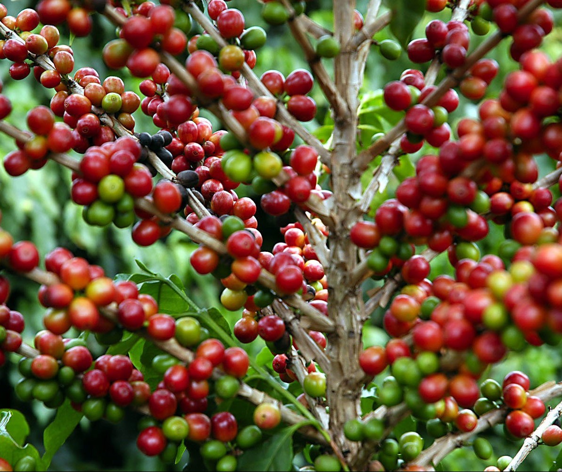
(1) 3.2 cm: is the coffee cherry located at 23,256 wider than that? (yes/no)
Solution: No
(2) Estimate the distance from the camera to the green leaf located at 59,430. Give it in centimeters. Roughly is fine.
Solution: 53
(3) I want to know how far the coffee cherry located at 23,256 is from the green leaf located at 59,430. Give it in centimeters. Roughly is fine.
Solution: 13
